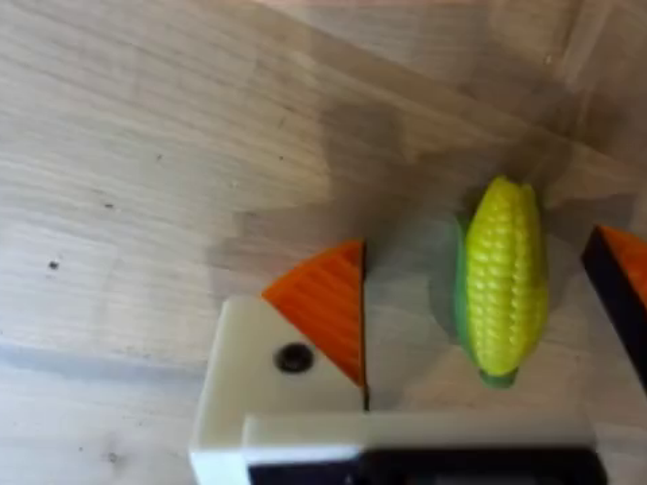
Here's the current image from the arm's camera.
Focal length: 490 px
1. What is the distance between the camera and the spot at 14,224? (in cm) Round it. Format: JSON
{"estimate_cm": 17}
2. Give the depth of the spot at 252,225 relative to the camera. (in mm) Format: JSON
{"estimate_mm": 185}
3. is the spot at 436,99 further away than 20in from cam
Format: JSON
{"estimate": false}
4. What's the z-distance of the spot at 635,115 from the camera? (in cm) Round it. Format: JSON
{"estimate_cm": 19}
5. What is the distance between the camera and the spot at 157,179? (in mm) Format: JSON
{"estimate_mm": 173}
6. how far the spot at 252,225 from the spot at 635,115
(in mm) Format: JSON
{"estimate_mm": 159}
